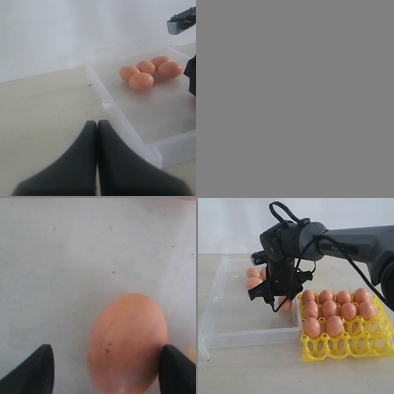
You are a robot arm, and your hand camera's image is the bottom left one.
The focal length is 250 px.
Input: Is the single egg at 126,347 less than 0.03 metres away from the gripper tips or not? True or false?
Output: True
